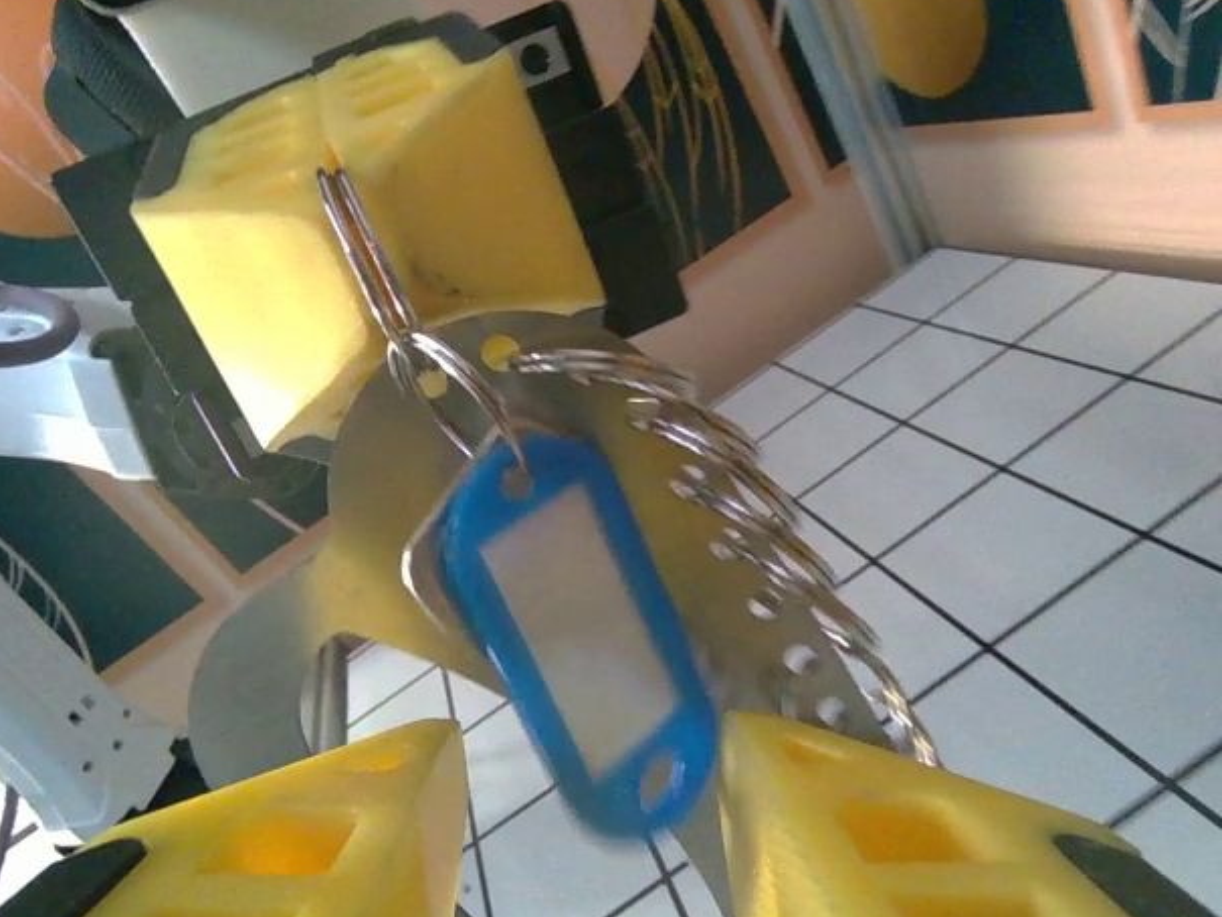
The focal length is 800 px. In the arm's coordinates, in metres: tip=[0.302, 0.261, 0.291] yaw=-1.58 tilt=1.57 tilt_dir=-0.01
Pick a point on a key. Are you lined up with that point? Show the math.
Key: at (576, 637)
Spot straight below the gripper: (592, 757)
Gap right in the picture ~ 0.006 m
Gap up in the picture ~ 0.003 m
Picture right, in the arm's axes = (cos(yaw), sin(yaw)) = (cos(-1.58), sin(-1.58)) = (-0.009, -1.000)
Picture up, in the arm's axes = (-sin(yaw), cos(yaw)) = (1.000, -0.009)
Move = gap right * picture right + gap up * picture up = 0.006 * (-0.009, -1.000) + 0.003 * (1.000, -0.009) = (0.003, -0.006) m
Goal = tip + move = (0.302, 0.261) + (0.003, -0.006) = (0.305, 0.255) m
Length of the move = sqrt(0.003**2 + (-0.006)**2) = 0.007 m
Lined up (within 0.02 m)? 0.007 < 0.02, so yes
